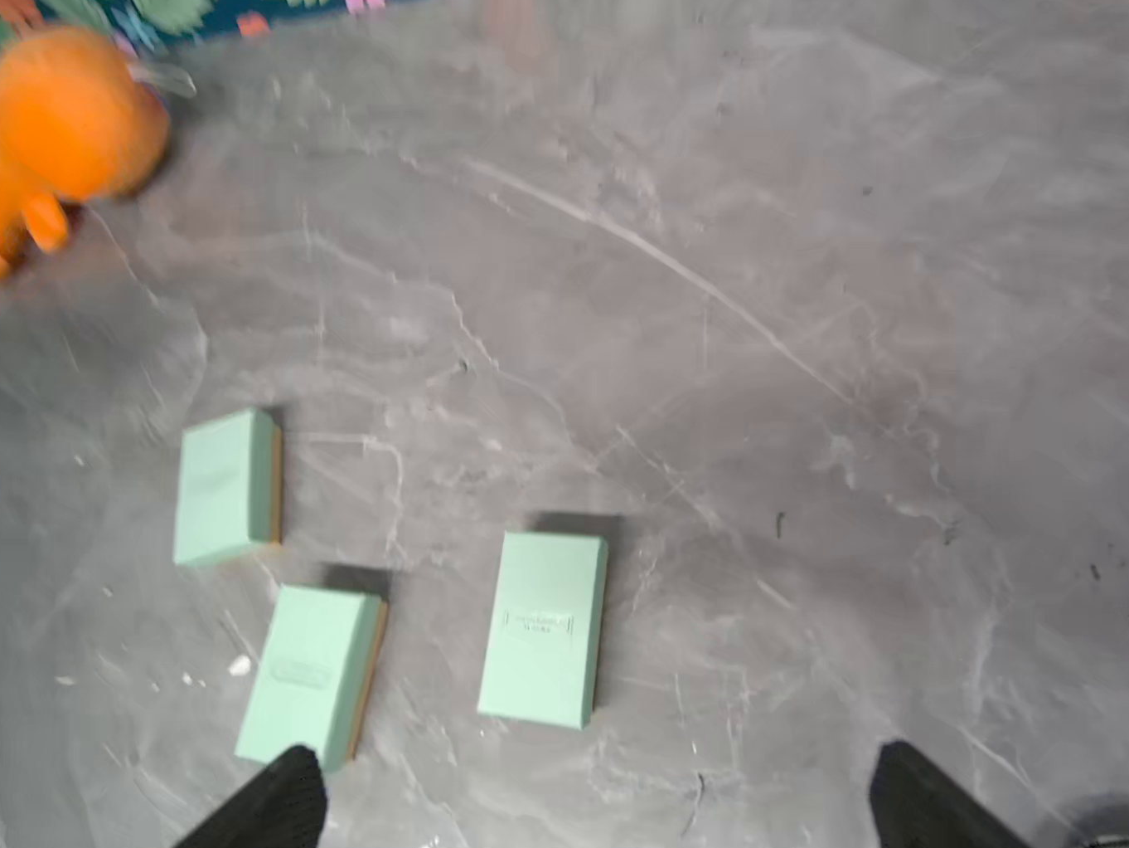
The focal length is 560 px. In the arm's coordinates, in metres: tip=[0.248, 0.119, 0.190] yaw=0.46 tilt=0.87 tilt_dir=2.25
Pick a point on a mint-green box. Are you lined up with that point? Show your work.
Mint-green box: at (538, 681)
Going straight down, the gripper lands at: (682, 725)
Gap right in the picture ~ -0.062 m
Gap up in the picture ~ 0.017 m
Picture right, in the arm's axes = (cos(yaw), sin(yaw)) = (cos(0.46), sin(0.46)) = (0.896, 0.444)
Picture up, in the arm's axes = (-sin(yaw), cos(yaw)) = (-0.444, 0.896)
Move = gap right * picture right + gap up * picture up = -0.062 * (0.896, 0.444) + 0.017 * (-0.444, 0.896) = (-0.063, -0.012) m
Target = tip + move = (0.248, 0.119) + (-0.063, -0.012) = (0.185, 0.107) m
Distance to move = sqrt((-0.063)**2 + (-0.012)**2) = 0.064 m
Lined up (within 0.02 m)? 0.064 >= 0.02, so no
